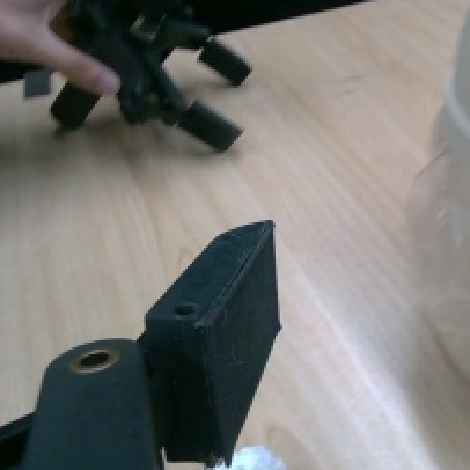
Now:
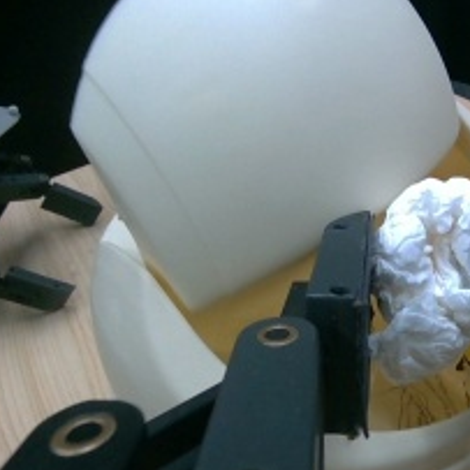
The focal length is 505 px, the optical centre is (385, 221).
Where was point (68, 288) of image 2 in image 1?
[236, 131]
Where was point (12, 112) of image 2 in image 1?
out of view
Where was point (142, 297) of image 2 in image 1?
out of view
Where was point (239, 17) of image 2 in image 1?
out of view
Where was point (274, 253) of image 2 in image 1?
out of view
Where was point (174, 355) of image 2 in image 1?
out of view
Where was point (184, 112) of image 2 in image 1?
out of view
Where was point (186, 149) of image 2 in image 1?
out of view
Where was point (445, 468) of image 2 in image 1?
out of view
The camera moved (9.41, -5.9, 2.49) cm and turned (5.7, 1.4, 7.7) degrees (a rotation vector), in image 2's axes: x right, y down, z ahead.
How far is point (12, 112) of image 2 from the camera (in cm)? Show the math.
Same point in image 1: out of view, so can't triangulate
Depth by eye ≈ 33.3 cm
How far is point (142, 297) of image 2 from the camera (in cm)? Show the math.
Same point in image 1: out of view, so can't triangulate
Depth by eye ≈ 10.0 cm
